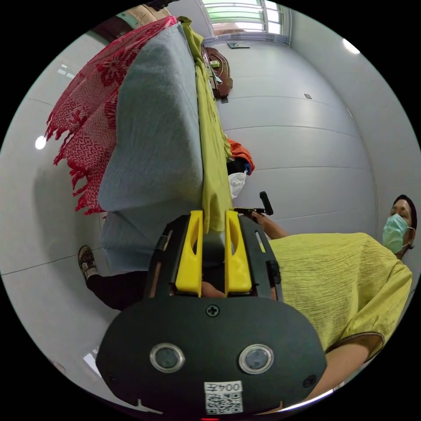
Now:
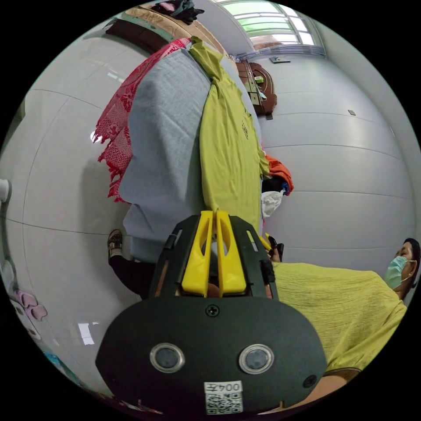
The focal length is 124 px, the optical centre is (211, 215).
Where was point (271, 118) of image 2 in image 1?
[226, 101]
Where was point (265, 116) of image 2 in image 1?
[220, 100]
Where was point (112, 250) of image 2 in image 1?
[86, 271]
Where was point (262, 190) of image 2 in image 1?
[228, 173]
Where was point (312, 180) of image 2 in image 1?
[270, 158]
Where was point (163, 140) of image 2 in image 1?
[183, 119]
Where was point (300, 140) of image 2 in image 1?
[256, 122]
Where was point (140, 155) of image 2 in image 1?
[135, 142]
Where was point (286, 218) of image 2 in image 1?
[250, 196]
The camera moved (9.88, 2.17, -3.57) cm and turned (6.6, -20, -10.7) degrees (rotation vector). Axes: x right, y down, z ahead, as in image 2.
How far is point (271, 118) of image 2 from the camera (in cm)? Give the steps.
Match in image 1: (226, 101)
Lens distortion: too large to triangulate
Depth by eye ≈ 121.6 cm
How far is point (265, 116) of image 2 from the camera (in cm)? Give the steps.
Match in image 1: (220, 100)
Lens distortion: too large to triangulate
Depth by eye ≈ 126.3 cm
